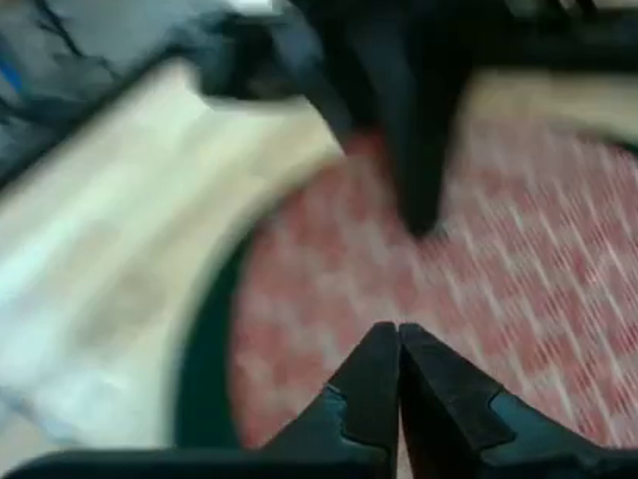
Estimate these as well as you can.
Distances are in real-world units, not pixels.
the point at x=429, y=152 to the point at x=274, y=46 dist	8.7 cm.
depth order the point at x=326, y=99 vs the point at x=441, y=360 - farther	The point at x=326, y=99.
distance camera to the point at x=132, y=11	359.8 cm.
